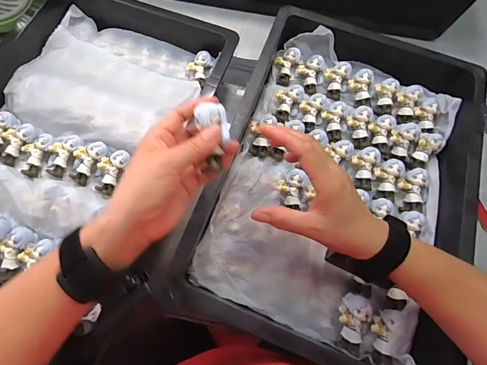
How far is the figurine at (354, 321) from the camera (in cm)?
35.7
